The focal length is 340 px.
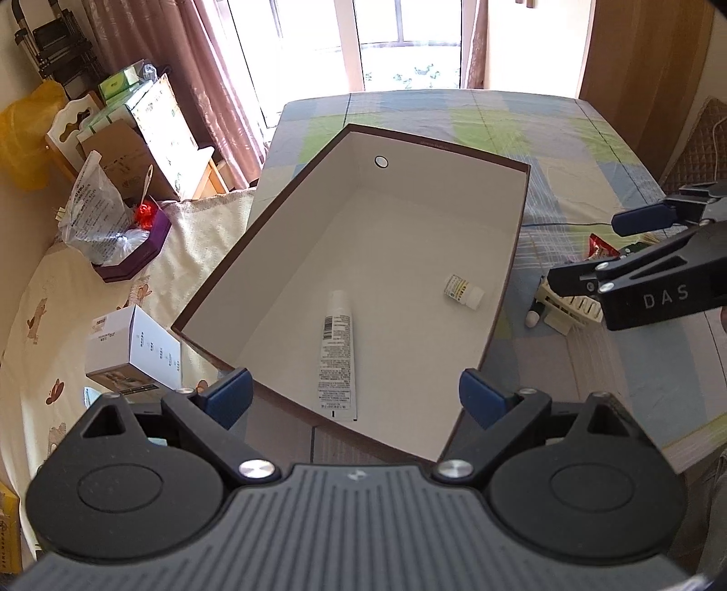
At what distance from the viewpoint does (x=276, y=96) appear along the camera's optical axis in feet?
5.844

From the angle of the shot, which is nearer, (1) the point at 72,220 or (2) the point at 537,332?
(2) the point at 537,332

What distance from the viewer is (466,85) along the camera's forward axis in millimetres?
1423

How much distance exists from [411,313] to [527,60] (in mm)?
1120

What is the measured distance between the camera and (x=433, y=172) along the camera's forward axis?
0.430m

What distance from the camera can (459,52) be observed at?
4.850 ft

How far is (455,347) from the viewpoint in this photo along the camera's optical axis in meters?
0.357

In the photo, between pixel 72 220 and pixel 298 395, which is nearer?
pixel 298 395

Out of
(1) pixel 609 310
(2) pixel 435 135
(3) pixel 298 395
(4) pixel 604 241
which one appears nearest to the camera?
(1) pixel 609 310

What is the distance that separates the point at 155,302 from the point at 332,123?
64.4 cm

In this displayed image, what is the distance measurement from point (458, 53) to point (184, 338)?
210.9 centimetres

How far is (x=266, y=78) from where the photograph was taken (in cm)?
168.0

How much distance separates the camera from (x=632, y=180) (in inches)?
19.06

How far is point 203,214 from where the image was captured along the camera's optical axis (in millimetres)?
959

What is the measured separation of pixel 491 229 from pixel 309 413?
0.355m

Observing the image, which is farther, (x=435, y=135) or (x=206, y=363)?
(x=206, y=363)

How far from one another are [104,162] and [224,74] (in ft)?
2.548

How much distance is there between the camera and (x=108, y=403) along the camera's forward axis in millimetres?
73

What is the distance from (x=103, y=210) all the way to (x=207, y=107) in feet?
2.586

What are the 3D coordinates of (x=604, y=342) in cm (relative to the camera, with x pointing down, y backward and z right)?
(6.5, -33.3, 30.8)

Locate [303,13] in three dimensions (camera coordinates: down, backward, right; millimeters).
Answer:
(-1492, -1363, -284)

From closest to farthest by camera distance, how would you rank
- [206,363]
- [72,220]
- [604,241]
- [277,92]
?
[604,241] → [206,363] → [72,220] → [277,92]

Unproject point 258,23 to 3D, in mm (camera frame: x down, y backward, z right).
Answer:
(-1470, -1384, -539)
